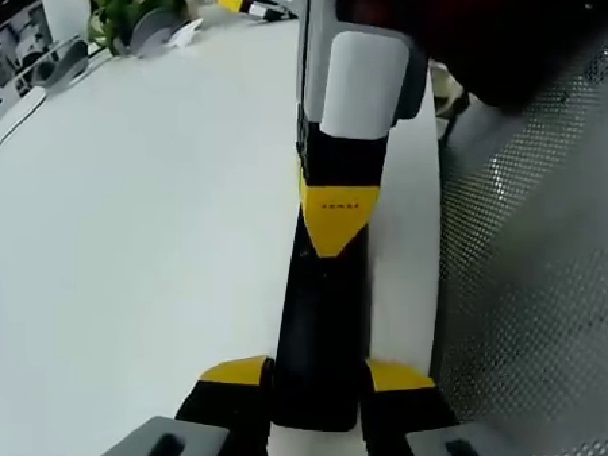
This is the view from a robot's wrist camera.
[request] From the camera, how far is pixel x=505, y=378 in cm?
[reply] It's roughly 8.5 cm from the lens.
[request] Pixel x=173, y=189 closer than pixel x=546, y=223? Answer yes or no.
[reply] no
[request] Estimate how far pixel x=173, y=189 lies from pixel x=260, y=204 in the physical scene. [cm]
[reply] Around 7.1 cm.
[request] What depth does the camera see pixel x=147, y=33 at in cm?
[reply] Close to 37.0 cm.
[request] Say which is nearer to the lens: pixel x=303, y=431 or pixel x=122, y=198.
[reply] Pixel x=303, y=431, by the look of it.
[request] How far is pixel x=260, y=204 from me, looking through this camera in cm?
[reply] It's about 18.1 cm away.
